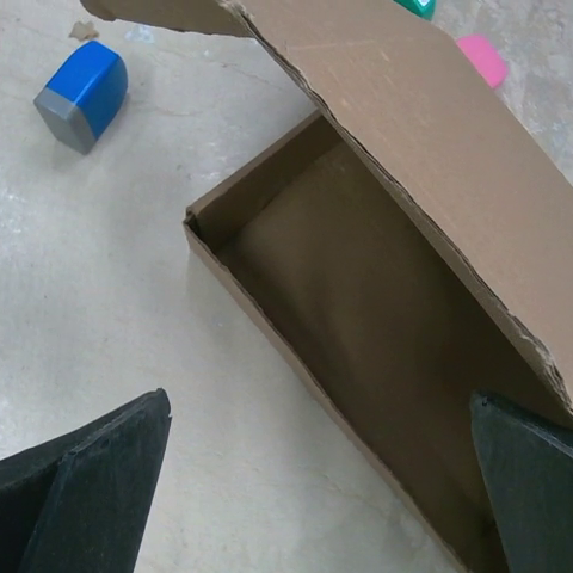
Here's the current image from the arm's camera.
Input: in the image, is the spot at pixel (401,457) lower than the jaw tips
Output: Yes.
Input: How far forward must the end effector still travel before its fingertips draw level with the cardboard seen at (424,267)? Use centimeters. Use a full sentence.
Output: Only counting the approach direction, the cardboard is forward of the fingertip plane by 16.1 cm.
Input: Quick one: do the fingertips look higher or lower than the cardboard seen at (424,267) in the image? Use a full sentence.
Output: In the image, the fingertips appear lower than the cardboard seen at (424,267).
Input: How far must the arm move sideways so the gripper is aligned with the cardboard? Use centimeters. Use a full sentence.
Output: The left/right gap between the gripper fingers and the cardboard measures 6.5 cm to the right.
